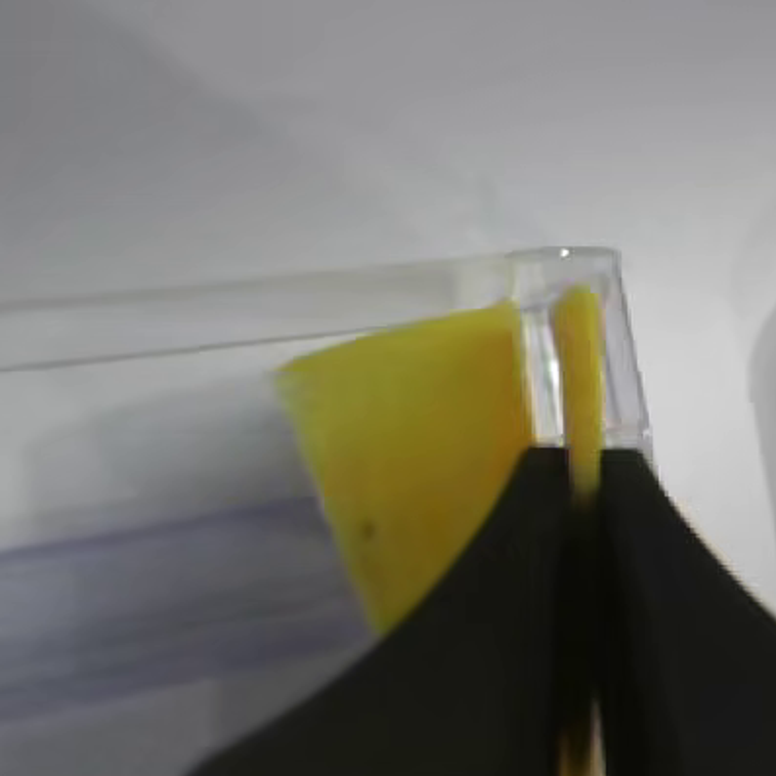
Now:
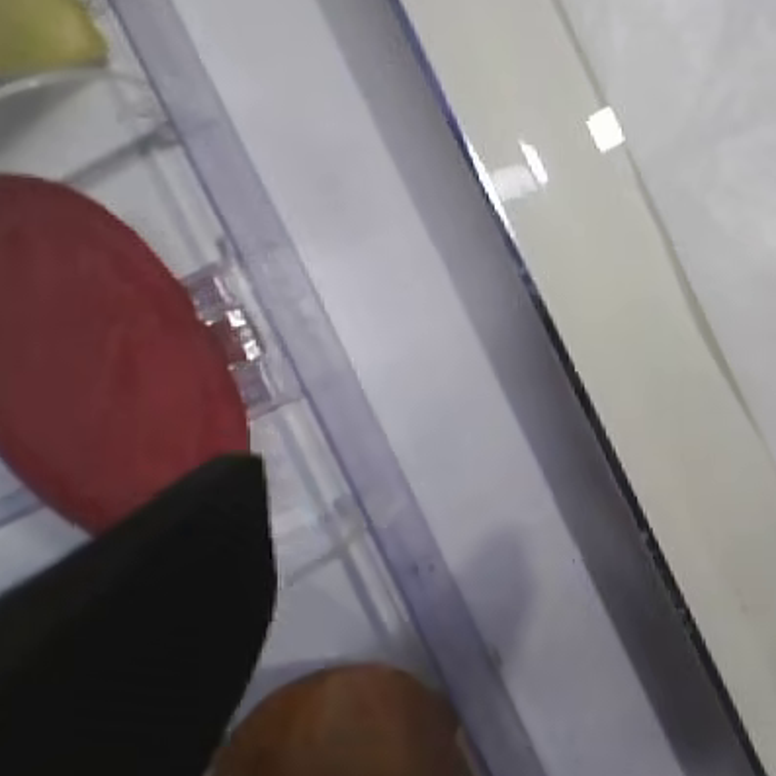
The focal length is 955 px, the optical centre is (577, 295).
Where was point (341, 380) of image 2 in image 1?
out of view
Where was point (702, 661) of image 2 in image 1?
out of view
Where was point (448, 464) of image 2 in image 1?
out of view
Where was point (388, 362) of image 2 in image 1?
out of view
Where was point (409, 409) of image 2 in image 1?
out of view
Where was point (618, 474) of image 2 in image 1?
out of view
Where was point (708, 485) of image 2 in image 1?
out of view
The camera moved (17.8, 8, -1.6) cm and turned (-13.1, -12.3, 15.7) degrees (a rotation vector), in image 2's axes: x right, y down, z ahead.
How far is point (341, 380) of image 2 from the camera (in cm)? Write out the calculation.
Same point in image 1: out of view, so can't triangulate
Depth by eye ≈ 24.1 cm
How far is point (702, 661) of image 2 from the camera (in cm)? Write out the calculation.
Same point in image 1: out of view, so can't triangulate
Depth by eye ≈ 23.9 cm
